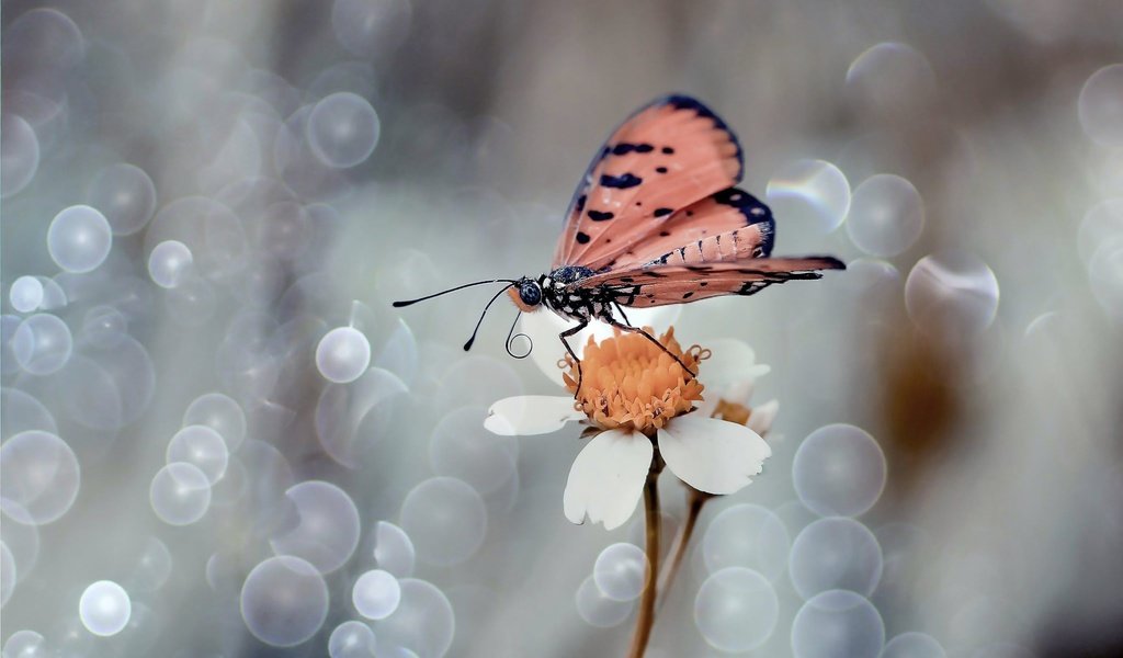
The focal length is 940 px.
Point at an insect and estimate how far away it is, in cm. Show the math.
Location: (657, 227)
Endpoints: (394, 304), (741, 173)
Size in pixels = sqrt((741 - 394)^2 + (304 - 173)^2) = 371 px
Real size ≈ 3.8 cm
Depth = focal length * real size / size in pixels = 940 * 3.8 / 371 = 9.6 cm
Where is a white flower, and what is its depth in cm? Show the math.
Location: (650, 419)
Endpoints: (484, 426), (779, 406)
Size in pixels = sqrt((779 - 484)^2 + (426 - 406)^2) = 296 px
Real size ≈ 2.7 cm
Depth = focal length * real size / size in pixels = 940 * 2.7 / 296 = 8.6 cm
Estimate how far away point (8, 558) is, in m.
0.137
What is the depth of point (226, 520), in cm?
14.7
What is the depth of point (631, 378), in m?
0.086
